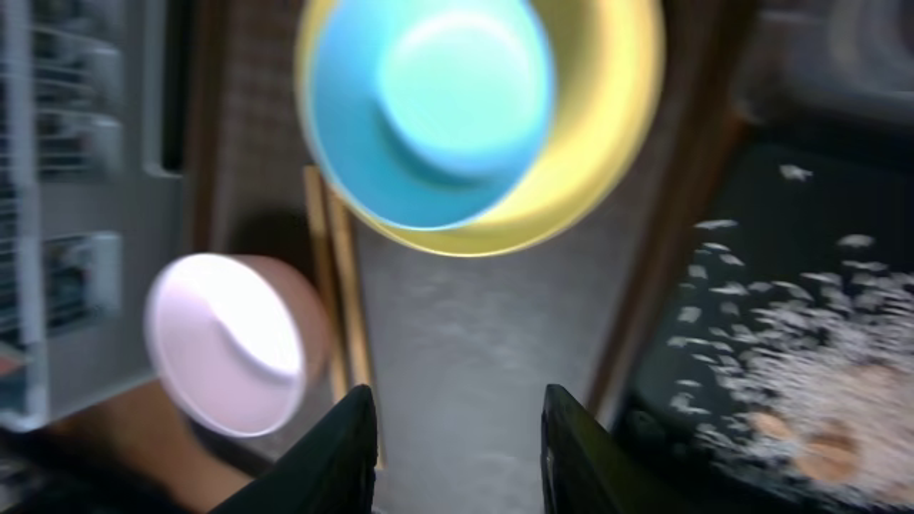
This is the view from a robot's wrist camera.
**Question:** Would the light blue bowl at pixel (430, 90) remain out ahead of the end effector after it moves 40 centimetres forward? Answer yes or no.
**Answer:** No

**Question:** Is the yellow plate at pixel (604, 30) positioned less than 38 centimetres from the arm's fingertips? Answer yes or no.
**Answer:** Yes

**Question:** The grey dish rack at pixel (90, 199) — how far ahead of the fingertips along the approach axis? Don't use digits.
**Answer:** Eighteen centimetres

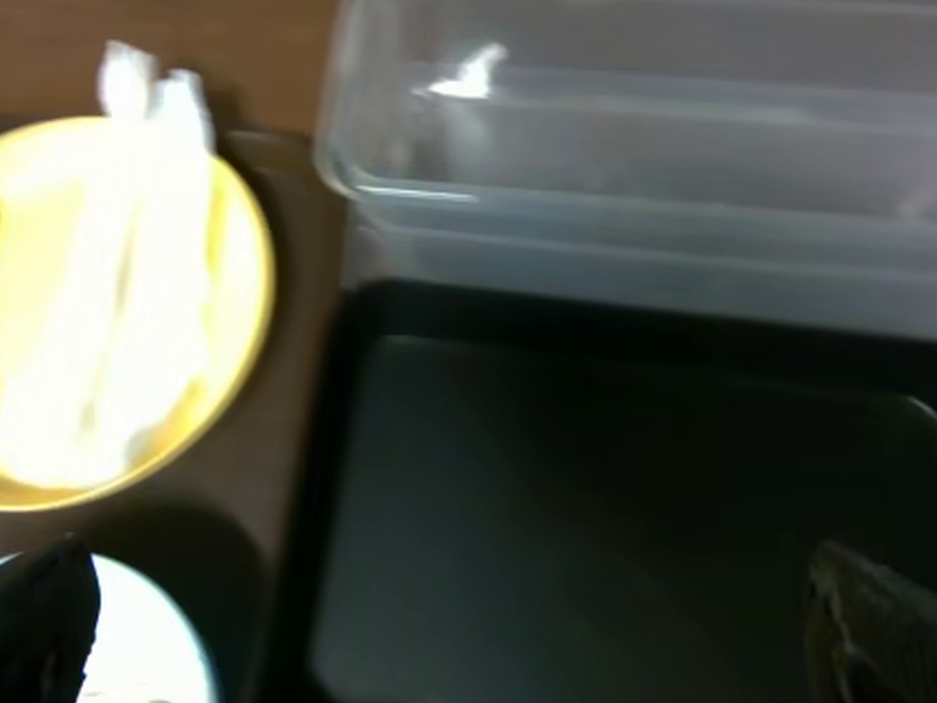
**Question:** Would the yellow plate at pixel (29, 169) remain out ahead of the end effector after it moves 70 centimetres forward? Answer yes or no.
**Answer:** No

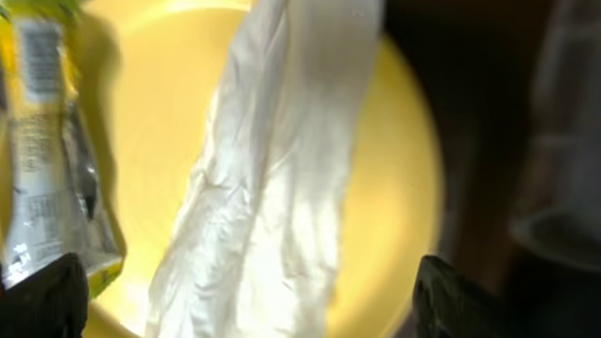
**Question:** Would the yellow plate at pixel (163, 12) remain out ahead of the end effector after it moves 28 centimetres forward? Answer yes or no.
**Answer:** No

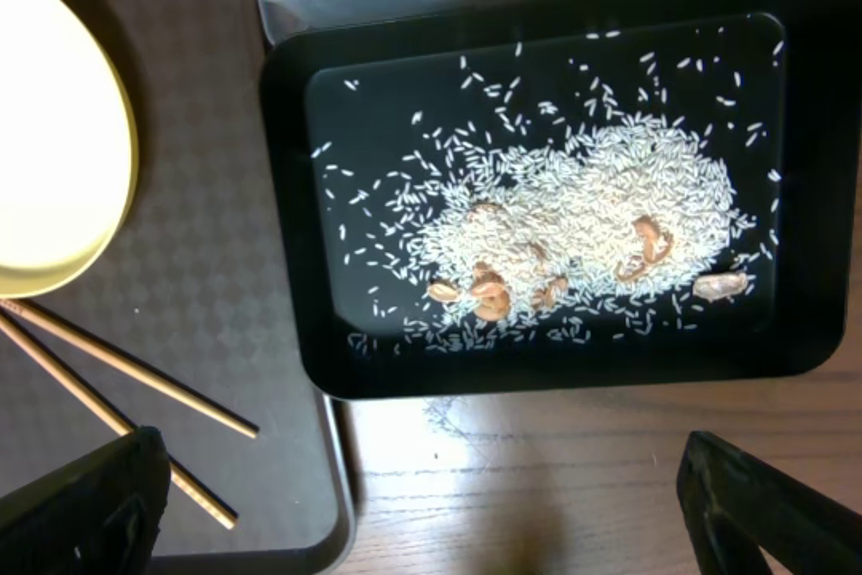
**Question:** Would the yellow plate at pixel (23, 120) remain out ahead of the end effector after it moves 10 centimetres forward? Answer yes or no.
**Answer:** Yes

